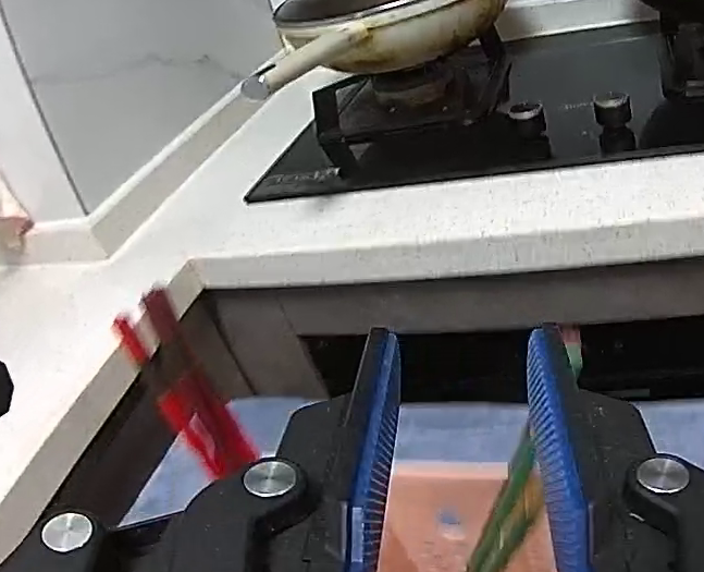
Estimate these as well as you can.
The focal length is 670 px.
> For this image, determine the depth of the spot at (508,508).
26.8 centimetres
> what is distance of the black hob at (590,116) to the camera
69.2 centimetres
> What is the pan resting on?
The pan is resting on a black burner support on the stove.
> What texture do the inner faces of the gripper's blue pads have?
They are covered in fine raised ridges.
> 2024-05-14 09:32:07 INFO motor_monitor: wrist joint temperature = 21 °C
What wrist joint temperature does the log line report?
The log line reports a wrist joint temperature of 21 °C.
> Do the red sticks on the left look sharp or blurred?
Blurred
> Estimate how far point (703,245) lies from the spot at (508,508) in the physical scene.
36.2 centimetres
